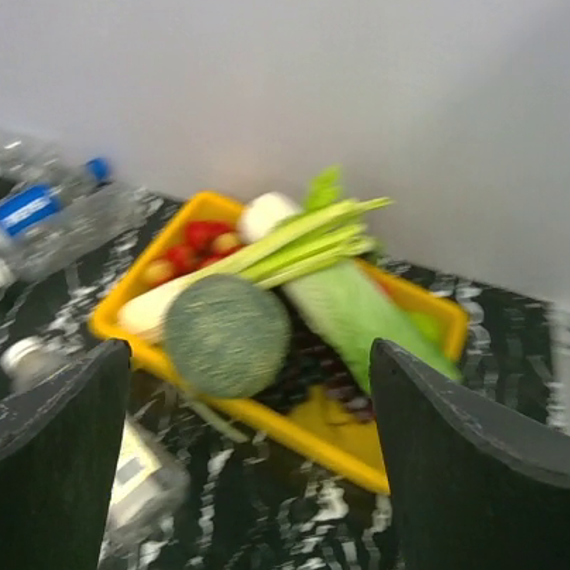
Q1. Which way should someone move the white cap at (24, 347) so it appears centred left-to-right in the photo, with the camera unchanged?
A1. right

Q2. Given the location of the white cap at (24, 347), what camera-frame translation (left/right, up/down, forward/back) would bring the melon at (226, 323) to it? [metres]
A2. left 0.214 meters, then down 0.031 meters, then forward 0.088 meters

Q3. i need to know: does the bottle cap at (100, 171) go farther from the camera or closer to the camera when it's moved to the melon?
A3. closer

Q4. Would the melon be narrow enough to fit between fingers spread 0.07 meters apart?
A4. nope

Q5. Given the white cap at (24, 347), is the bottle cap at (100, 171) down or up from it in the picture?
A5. up

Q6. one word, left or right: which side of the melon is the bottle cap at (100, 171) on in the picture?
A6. left

